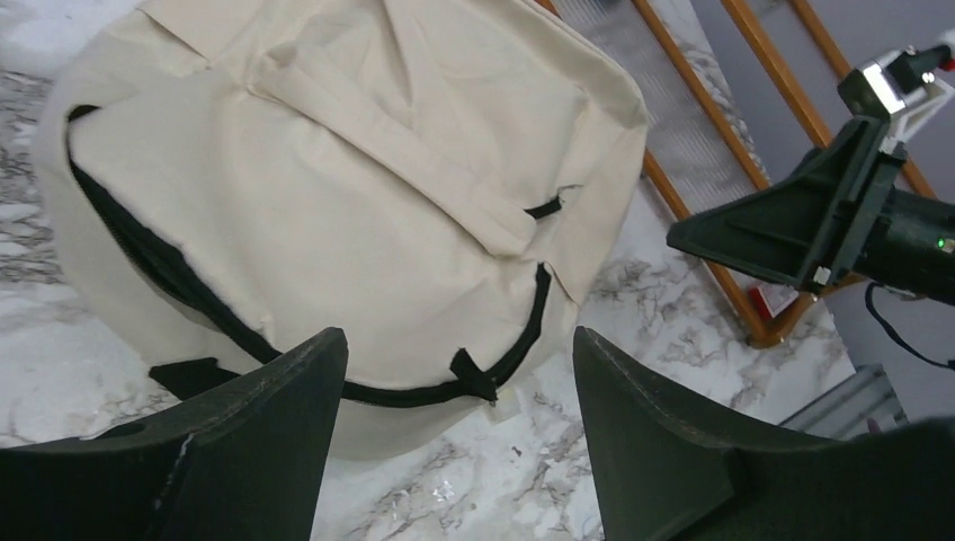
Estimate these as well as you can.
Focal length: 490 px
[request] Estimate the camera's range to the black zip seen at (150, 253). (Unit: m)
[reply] approximately 0.200 meters
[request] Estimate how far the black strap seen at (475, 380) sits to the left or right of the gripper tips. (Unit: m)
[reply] right 0.004 meters
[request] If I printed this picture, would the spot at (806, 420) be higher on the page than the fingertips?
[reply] no
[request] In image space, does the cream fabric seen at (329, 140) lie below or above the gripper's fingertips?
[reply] above
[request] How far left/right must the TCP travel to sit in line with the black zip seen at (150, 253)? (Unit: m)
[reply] left 0.130 meters
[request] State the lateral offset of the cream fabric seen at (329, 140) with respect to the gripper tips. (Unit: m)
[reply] left 0.087 meters
